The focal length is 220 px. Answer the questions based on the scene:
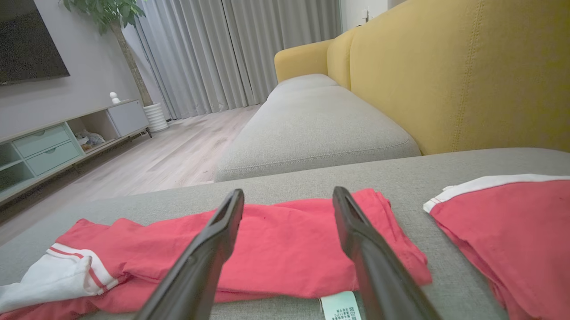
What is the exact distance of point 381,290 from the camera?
6.1cm

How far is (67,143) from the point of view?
1794mm

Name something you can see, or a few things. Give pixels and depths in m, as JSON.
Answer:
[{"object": "label", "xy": [341, 306], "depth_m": 0.162}]

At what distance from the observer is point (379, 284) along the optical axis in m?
0.06

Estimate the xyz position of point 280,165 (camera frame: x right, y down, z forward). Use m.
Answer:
(-0.013, -0.032, 0.563)

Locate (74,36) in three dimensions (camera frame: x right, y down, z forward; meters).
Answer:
(-2.294, -1.538, 2.247)

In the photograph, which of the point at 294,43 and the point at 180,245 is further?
the point at 294,43

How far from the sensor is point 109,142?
2205 millimetres

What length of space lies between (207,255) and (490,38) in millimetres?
567

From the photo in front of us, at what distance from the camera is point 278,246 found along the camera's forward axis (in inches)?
8.37

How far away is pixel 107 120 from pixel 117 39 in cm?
124.7

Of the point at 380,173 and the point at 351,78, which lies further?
the point at 351,78

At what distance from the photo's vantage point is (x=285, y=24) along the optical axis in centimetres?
307.2

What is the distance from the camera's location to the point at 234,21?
3.08 metres

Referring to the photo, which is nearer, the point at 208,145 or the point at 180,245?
the point at 180,245

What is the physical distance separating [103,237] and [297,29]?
3.61 meters

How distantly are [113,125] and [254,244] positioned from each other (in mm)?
2769

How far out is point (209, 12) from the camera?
303.6 cm
